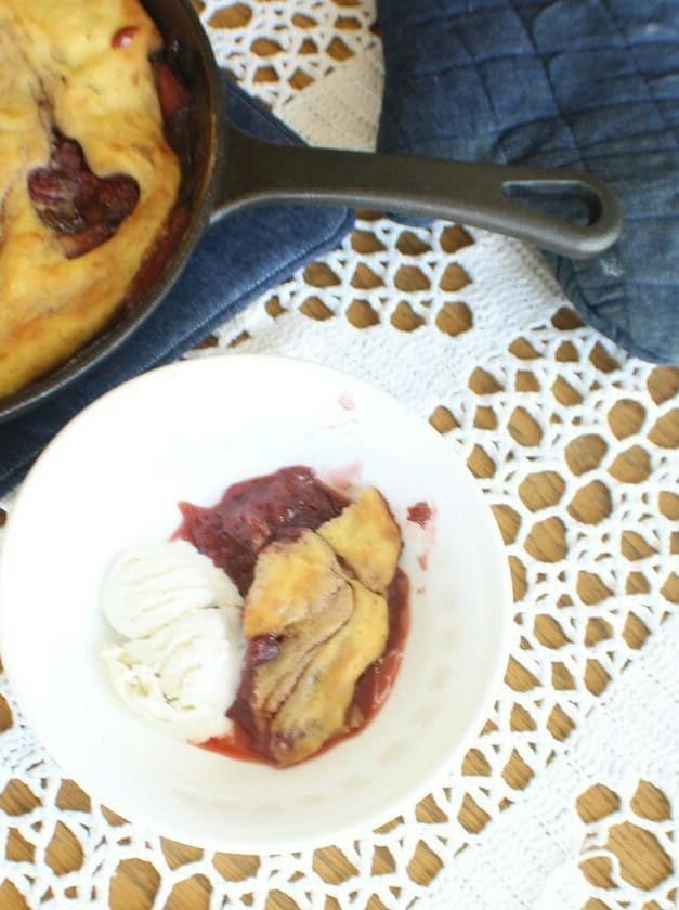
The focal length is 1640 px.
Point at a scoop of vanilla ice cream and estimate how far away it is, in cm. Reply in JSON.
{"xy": [173, 638], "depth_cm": 54.6}
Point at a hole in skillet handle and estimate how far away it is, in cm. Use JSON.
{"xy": [557, 199], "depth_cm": 60.8}
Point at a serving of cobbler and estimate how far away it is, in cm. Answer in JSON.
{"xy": [263, 619], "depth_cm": 54.4}
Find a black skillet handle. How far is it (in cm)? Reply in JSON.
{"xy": [425, 192], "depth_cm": 55.3}
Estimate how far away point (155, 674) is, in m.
0.543
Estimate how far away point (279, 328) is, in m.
0.619
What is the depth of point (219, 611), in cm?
55.4
